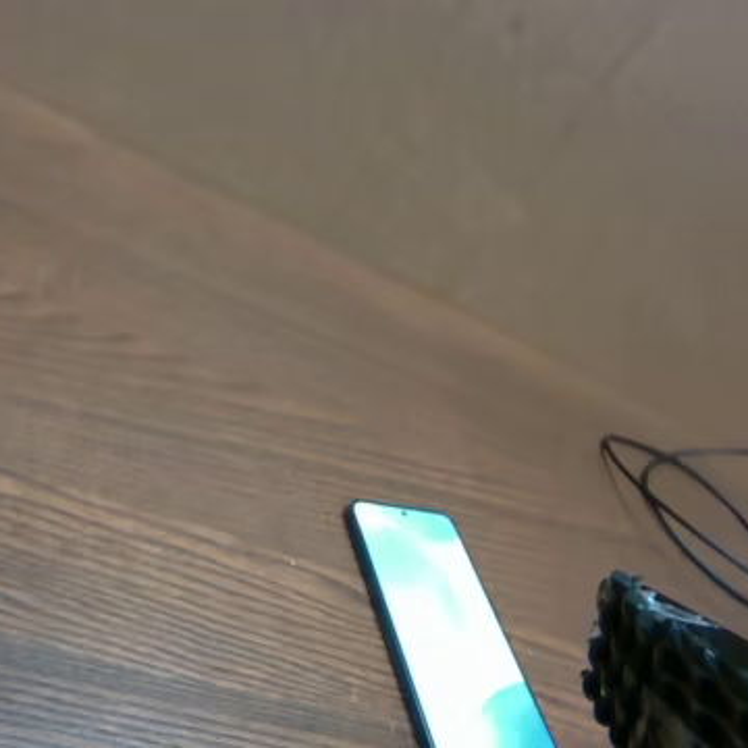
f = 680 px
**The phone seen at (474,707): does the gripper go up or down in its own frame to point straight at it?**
down

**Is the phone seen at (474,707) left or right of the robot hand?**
right

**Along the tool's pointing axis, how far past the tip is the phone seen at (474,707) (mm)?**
137 millimeters

